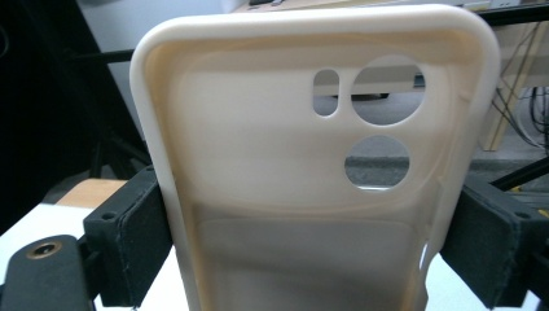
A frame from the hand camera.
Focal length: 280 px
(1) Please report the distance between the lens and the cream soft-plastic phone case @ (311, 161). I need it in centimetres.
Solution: Approximately 7.3 cm.
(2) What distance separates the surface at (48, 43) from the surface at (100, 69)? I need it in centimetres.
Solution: Approximately 19.7 cm.
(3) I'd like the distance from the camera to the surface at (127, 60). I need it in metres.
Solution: Approximately 1.162 m.
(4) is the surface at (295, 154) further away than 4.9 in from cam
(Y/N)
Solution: N.
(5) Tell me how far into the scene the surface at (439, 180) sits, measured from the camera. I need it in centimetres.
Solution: Approximately 7.2 cm.
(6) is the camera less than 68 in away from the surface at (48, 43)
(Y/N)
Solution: Y.
